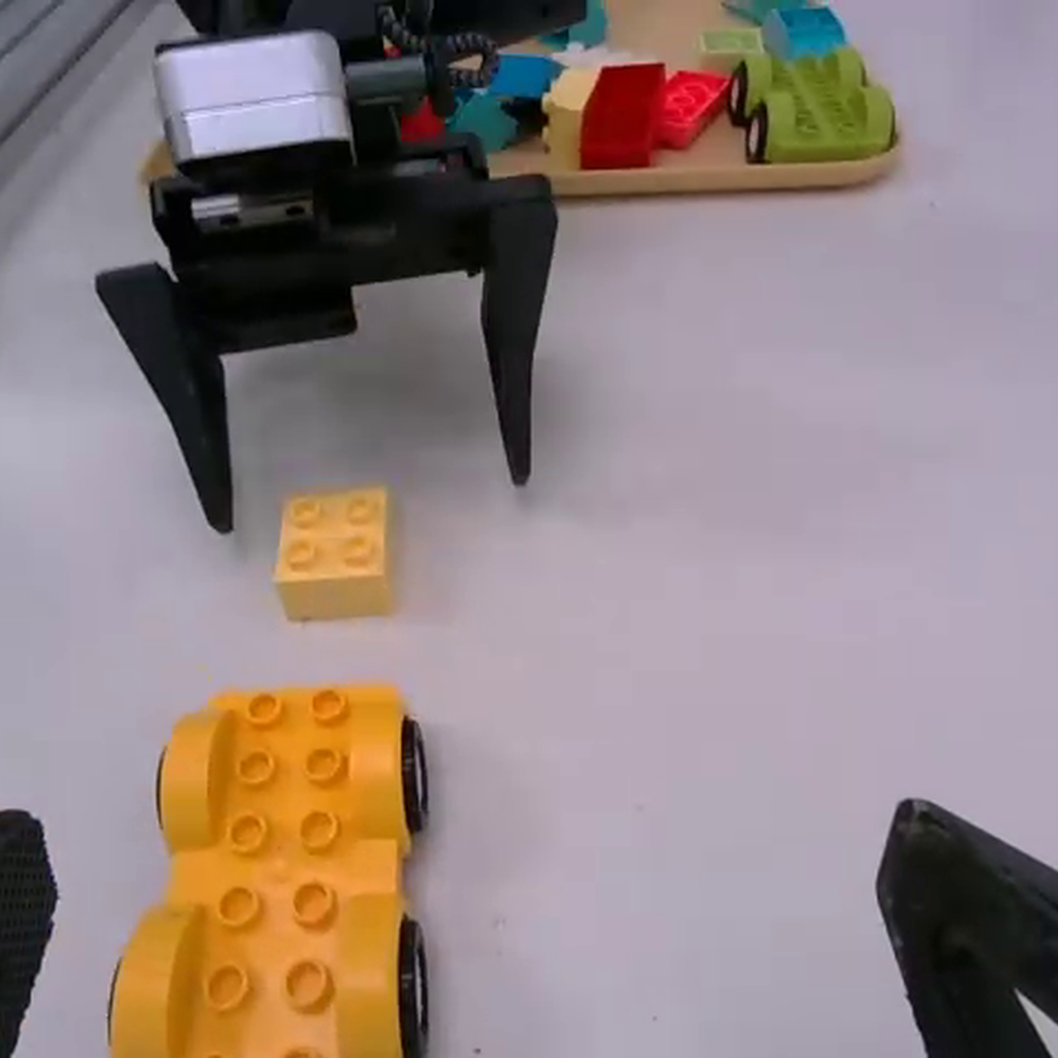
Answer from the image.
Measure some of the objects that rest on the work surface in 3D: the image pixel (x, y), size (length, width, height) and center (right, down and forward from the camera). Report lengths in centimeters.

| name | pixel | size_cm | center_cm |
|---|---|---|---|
| yellow toy brick | [333, 556] | [3.3, 3.2, 2.2] | [-5.7, 0.9, 25.8] |

